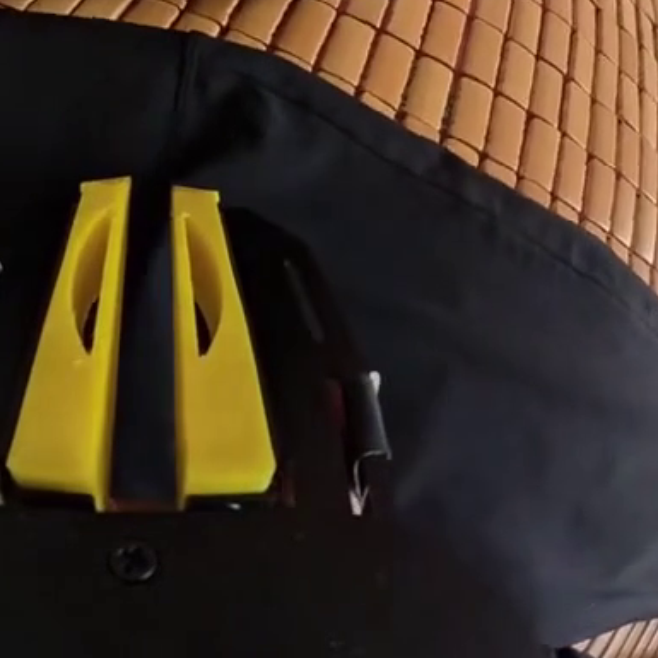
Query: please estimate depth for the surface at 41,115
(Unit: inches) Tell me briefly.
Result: That's 6.5 inches.
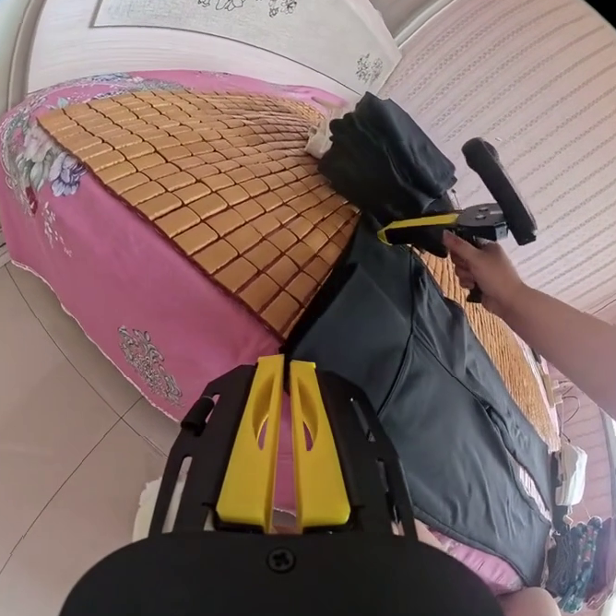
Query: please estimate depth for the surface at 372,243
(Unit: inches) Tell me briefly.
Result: That's 14.2 inches.
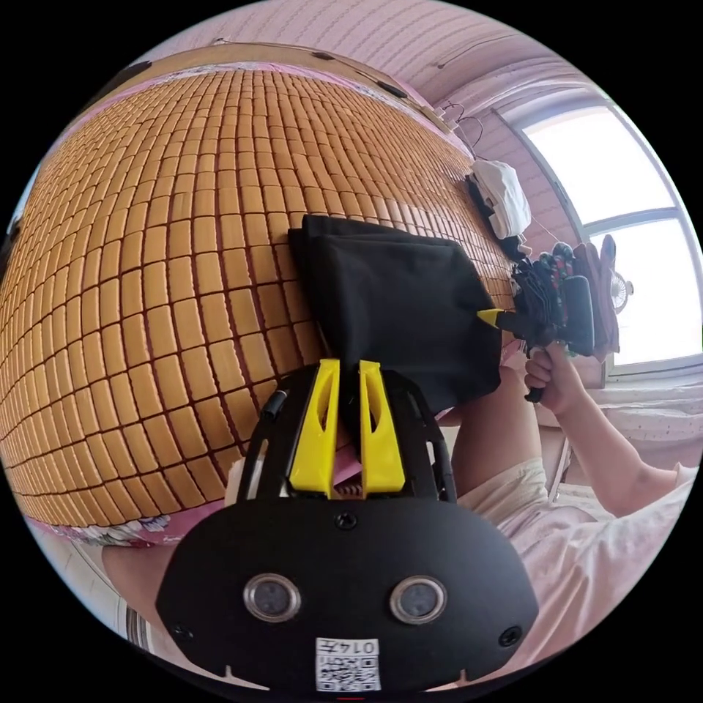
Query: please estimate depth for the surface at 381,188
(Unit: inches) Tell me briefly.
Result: That's 9.8 inches.
